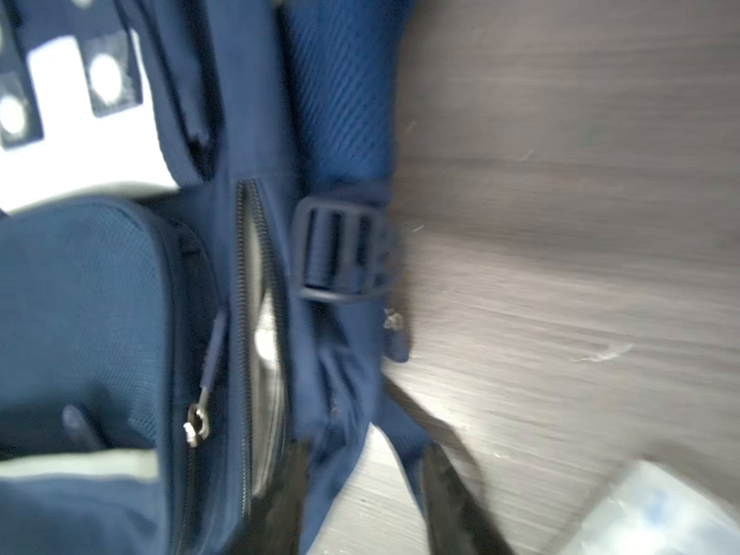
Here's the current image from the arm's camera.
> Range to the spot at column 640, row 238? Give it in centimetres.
Maybe 13.2 cm.
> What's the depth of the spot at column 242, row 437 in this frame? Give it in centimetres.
Close to 14.1 cm.
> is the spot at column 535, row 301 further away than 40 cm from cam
No.
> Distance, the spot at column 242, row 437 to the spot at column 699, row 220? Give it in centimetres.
Just about 21.1 cm.
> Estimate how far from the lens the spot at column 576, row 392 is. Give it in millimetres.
It's roughly 149 mm from the lens.
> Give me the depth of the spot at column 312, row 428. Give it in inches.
Looks like 5.7 in.
